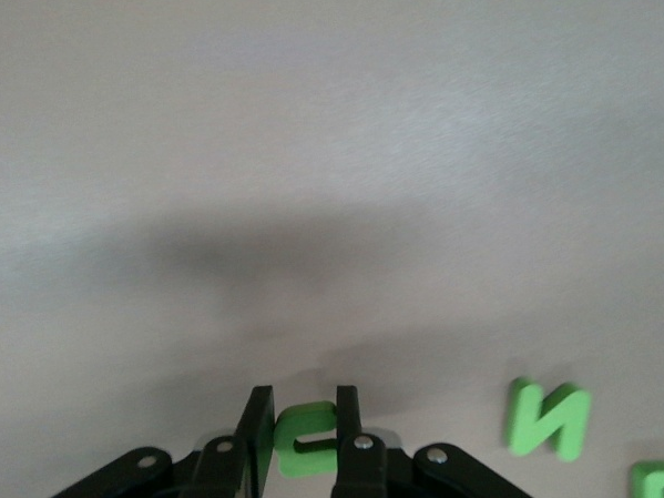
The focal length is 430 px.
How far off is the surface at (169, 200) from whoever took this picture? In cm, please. about 17.9 centimetres
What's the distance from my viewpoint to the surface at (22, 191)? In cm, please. about 18.0 centimetres
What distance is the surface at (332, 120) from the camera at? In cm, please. about 17.4 centimetres
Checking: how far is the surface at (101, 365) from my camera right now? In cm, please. about 18.8 centimetres
